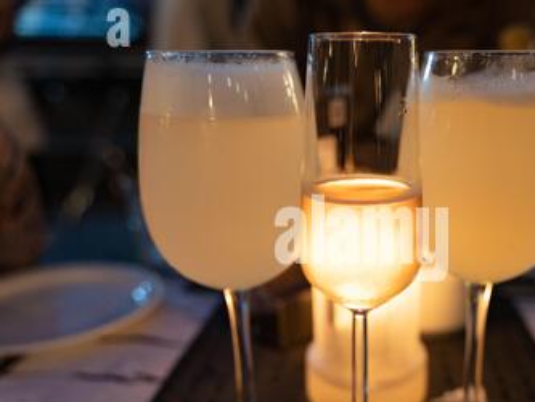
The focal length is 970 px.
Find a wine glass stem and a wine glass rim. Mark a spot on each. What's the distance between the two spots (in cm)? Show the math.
Wine glass stem: pixel (360, 393), depth ≈ 51.5 cm
Wine glass rim: pixel (216, 52), depth ≈ 45.1 cm
Gap across the image ≈ 18.0 cm
Depth gap = 51.5 − 45.1 = 6.4 cm
Distance = √(gap across the image² + depth gap²) = √(18.0² + 6.4²) = 19.1 cm
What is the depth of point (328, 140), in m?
0.453
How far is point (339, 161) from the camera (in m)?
0.458
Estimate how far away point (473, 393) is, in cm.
52.4
